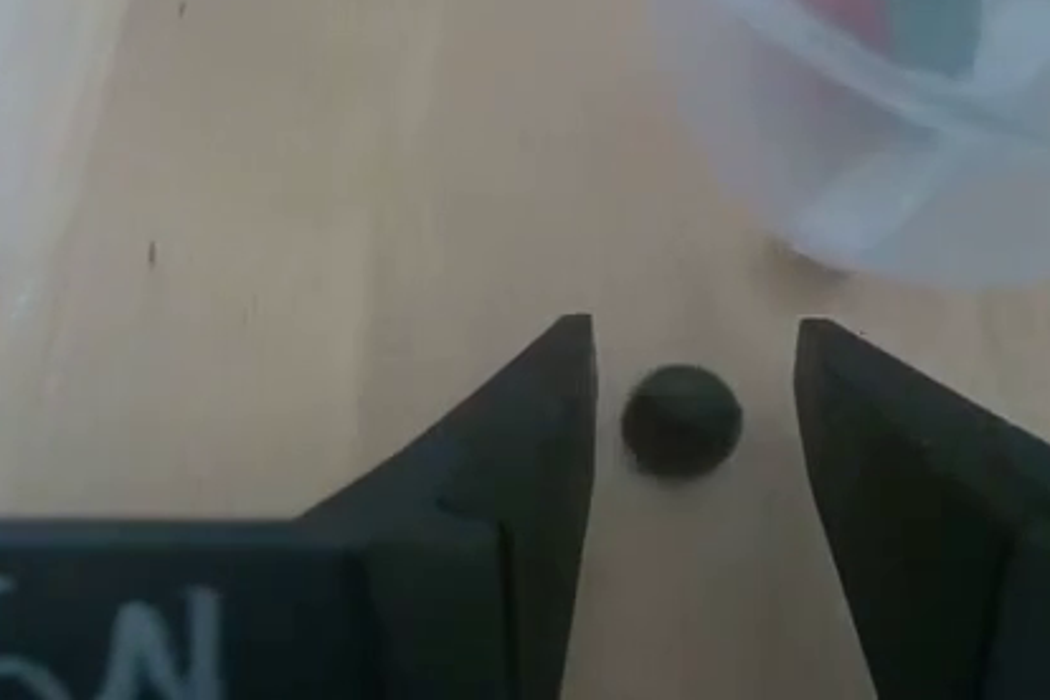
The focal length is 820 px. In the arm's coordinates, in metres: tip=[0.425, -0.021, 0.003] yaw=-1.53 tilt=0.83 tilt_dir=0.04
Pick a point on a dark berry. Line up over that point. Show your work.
Dark berry: pixel (683, 419)
Spot straight below the gripper: (696, 403)
Offset right in the picture ≈ -0.002 m
Offset up in the picture ≈ -0.002 m
Picture right, in the arm's axes = (cos(yaw), sin(yaw)) = (cos(-1.53), sin(-1.53)) = (0.041, -0.999)
Picture up, in the arm's axes = (-sin(yaw), cos(yaw)) = (0.999, 0.041)
Move = offset right × picture right + offset up × picture up = -0.002 × (0.041, -0.999) + (-0.002) × (0.999, 0.041) = (-0.002, 0.002) m
Target = tip + move = (0.425, -0.021) + (-0.002, 0.002) = (0.423, -0.019) m
Distance to move = √((-0.002)² + 0.002²) = 0.003 m
Lined up before moving (within 0.02 m)? 0.003 < 0.02, so yes
